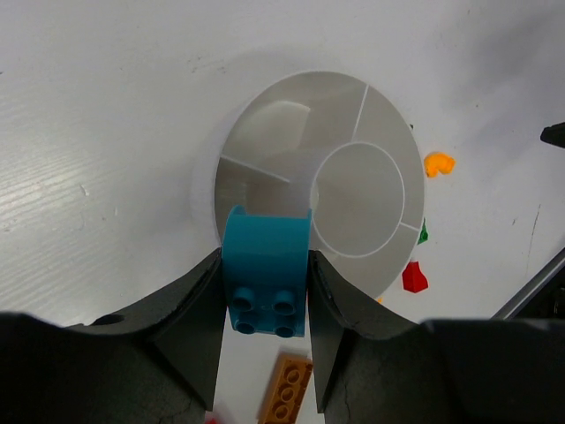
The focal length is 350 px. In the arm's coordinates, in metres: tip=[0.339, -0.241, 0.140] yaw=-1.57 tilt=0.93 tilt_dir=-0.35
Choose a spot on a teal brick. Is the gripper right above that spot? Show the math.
Teal brick: pixel (267, 274)
Going straight down, the gripper lands at: (267, 255)
Offset right in the image ≈ -0.008 m
Offset up in the image ≈ -0.004 m
Image right, in the arm's axes = (cos(yaw), sin(yaw)) = (cos(-1.57), sin(-1.57)) = (0.001, -1.000)
Image up, in the arm's axes = (-sin(yaw), cos(yaw)) = (1.000, 0.001)
Move = offset right × image right + offset up × image up = -0.008 × (0.001, -1.000) + (-0.004) × (1.000, 0.001) = (-0.004, 0.008) m
Goal = tip + move = (0.339, -0.241) + (-0.004, 0.008) = (0.335, -0.233) m
Distance to move = √((-0.004)² + 0.008²) = 0.009 m
Lined up (within 0.02 m)? 0.009 < 0.02, so yes
